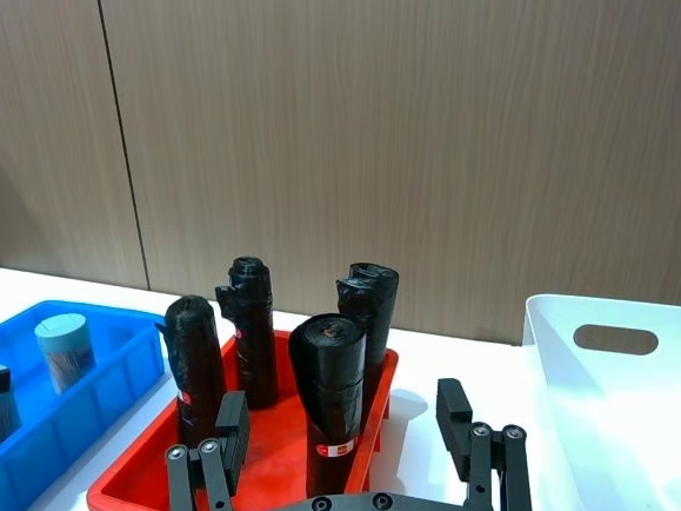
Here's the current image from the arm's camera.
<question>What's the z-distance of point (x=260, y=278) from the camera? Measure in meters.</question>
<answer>It's about 0.440m away.</answer>
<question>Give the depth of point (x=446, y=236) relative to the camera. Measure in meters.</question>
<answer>Looks like 0.584m.</answer>
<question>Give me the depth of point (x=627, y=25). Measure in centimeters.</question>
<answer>45.3cm from the camera.</answer>
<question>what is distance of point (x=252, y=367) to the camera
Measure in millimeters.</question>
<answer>Close to 469mm.</answer>
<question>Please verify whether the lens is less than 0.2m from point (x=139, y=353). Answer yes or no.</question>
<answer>No</answer>
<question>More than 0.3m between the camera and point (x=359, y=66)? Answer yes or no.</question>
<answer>Yes</answer>
